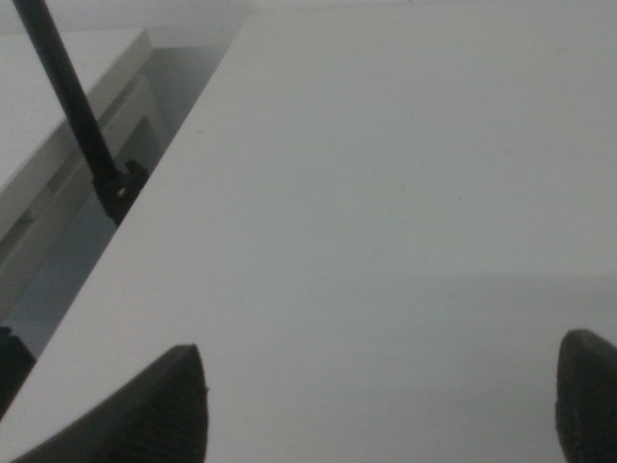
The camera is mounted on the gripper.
How far laterally do the gripper fingers have to travel to be aligned with the black rod at (72, 97)?

Maybe 21.7 cm left.

In the direction the gripper is pointing, how far off is the black rod at (72, 97)?

Around 33.4 cm to go.

In the eye-in-hand camera, how far vertically is the black rod at (72, 97) from the gripper's approach line?

Should be 0.5 cm up.

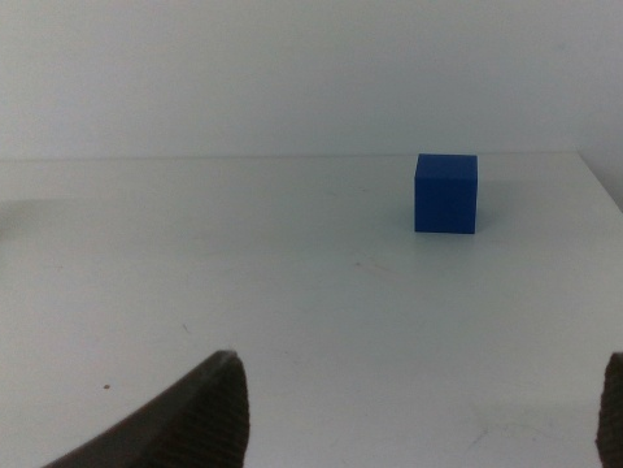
How far laterally do the gripper fingers have to travel to be aligned with the blue cube?

Maybe 3.3 cm right.

In the direction the gripper is pointing, how far off is the blue cube?

Around 35.2 cm to go.

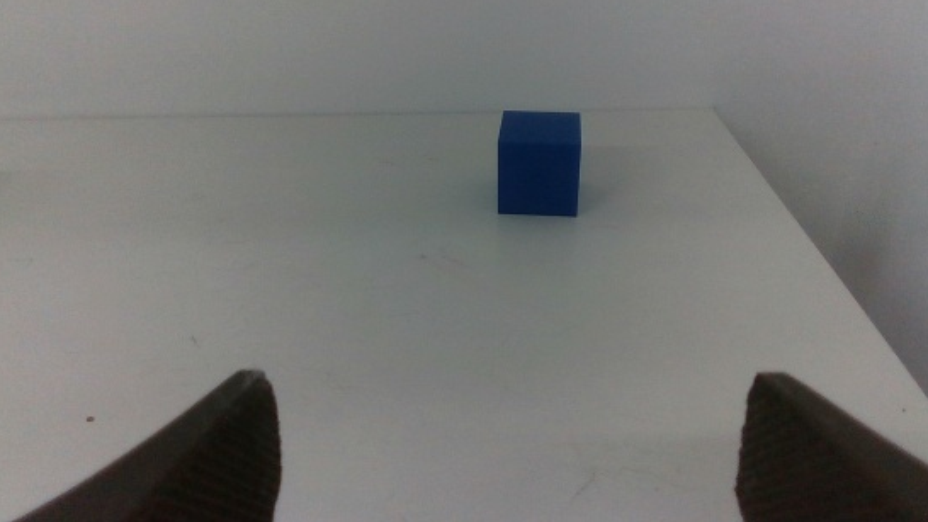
How far laterally do the gripper fingers have to travel to be aligned with the blue cube?

Maybe 3.5 cm right.

In the direction the gripper is pointing, how far off is the blue cube?

Around 35.1 cm to go.

